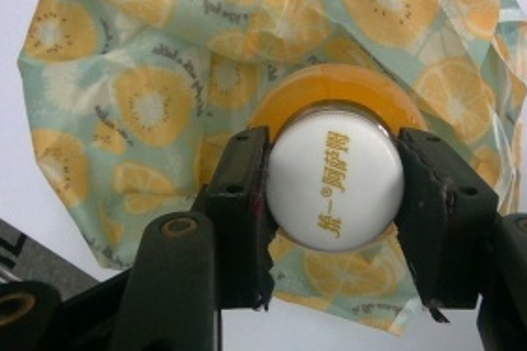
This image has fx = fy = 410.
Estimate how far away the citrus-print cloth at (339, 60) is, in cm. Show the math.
Real size: about 28.8 cm
Endpoints: (26, 110), (526, 31)
Size in the image = sqrt((526 - 26)^2 + (110 - 31)^2) = 506 px
Depth = focal length * real size / size in the image = 410 * 28.8 / 506 = 23.3 cm
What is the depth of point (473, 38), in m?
0.20
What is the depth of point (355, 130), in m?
0.09
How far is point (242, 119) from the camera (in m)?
0.28
